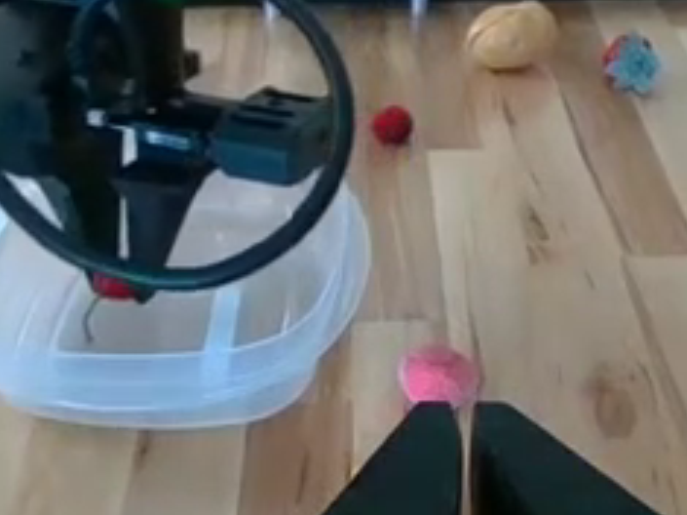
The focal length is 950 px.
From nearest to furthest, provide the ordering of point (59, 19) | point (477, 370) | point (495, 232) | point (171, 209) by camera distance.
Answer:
point (59, 19)
point (171, 209)
point (477, 370)
point (495, 232)

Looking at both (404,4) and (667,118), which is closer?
(667,118)

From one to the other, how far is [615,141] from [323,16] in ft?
0.81

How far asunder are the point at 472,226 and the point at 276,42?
0.811 feet

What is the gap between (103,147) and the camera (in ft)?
1.10

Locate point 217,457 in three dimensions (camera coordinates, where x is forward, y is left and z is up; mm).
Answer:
(379, 50, -80)

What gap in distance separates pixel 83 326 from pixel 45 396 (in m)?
0.06

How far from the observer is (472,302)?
0.45 m

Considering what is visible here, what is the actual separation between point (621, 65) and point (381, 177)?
183 mm

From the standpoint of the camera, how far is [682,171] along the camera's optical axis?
1.734ft

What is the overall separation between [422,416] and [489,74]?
54.6cm

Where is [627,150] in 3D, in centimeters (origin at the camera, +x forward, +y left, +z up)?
(54.7, -16.6, 6.2)

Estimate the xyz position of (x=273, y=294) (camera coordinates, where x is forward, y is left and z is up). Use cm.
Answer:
(45.6, 3.3, -1.8)

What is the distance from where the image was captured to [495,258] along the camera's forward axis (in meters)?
0.47

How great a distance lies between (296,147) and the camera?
1.115 feet

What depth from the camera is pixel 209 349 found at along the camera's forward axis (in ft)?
1.30

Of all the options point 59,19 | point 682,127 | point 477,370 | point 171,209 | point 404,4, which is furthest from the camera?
point 404,4

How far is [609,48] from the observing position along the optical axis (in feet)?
2.12

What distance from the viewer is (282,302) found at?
449 millimetres

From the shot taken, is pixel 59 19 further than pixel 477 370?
No

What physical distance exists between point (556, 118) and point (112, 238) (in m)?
0.32

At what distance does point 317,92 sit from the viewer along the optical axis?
61.2 cm
